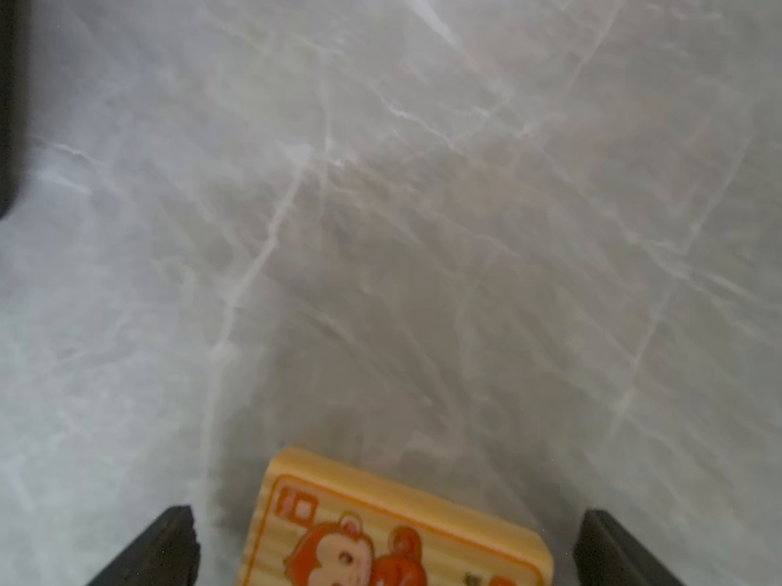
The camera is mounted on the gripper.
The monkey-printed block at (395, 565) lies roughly 0.6 centimetres from the fingertips.
